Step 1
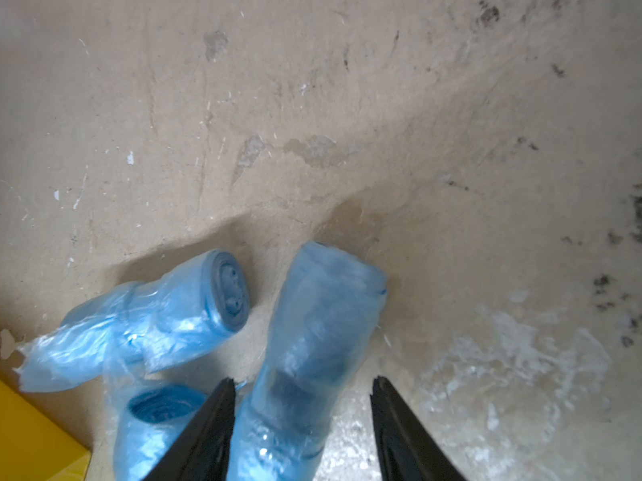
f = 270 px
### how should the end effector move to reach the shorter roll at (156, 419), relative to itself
You'd move 6.7 centimeters to the left, 3.6 centimeters down and 1.2 centimeters forward.

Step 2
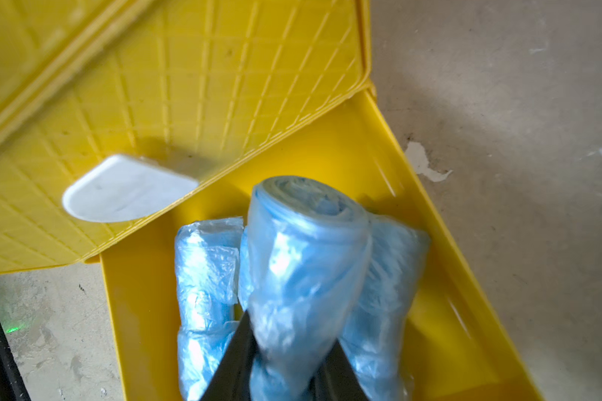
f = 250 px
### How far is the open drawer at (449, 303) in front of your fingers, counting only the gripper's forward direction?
The open drawer at (449, 303): 3.6 centimeters.

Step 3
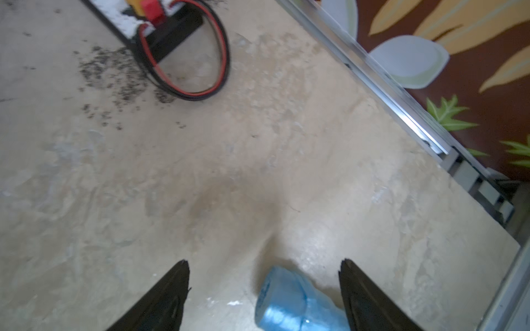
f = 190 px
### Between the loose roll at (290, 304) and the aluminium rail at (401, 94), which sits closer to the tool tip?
The closer one is the loose roll.

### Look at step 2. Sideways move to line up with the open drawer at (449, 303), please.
9.4 centimeters to the right to line up with the open drawer at (449, 303).

